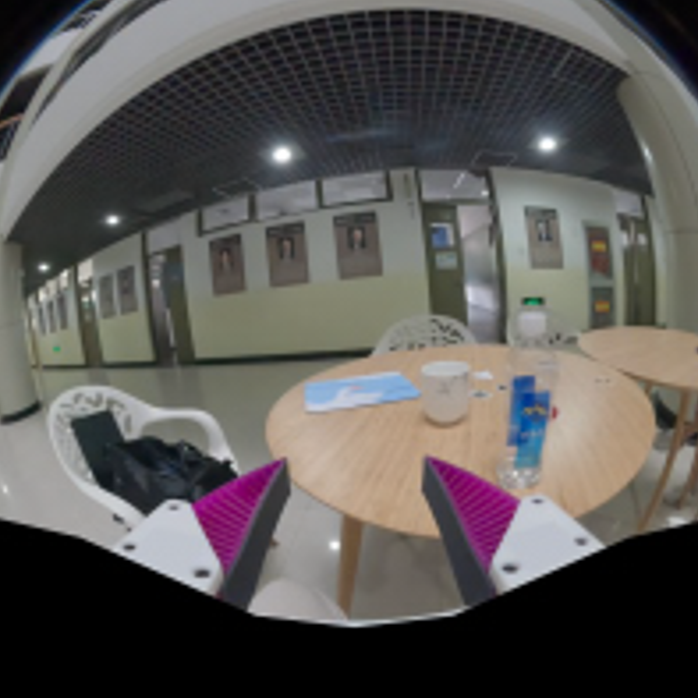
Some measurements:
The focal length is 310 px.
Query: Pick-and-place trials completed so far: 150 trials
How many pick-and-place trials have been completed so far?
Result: A total of 150 trials have been completed so far.
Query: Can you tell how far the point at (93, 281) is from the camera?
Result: 4.63 m
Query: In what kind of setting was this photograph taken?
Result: It was taken in an indoor hallway or lounge area with a shiny floor and several doorways.
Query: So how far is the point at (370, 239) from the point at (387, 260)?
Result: 0.40 m
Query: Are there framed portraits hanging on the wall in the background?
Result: Yes, there are
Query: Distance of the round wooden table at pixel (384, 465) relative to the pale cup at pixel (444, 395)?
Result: 0.17 m
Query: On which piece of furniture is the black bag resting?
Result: On a white chair
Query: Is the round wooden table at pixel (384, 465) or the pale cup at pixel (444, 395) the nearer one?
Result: the round wooden table
